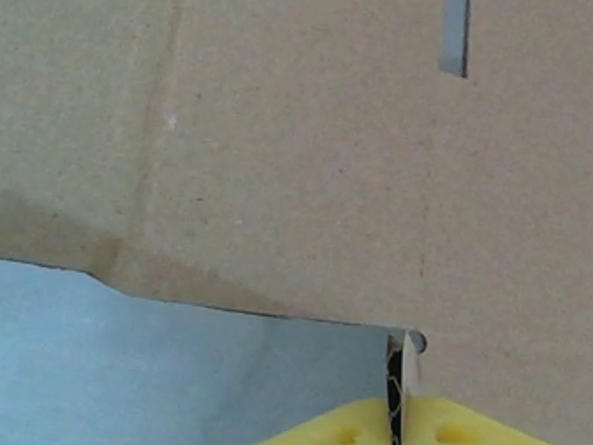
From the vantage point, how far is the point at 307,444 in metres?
0.079

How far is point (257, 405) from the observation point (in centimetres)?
21.8

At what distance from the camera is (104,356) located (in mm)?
217

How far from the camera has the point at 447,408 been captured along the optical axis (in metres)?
0.085

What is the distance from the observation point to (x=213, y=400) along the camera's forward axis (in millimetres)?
217

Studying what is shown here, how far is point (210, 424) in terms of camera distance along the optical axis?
0.708 feet

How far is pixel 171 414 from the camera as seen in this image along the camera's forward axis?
21.5 cm

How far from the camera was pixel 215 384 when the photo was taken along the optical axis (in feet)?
0.717

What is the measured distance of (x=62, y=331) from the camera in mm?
218
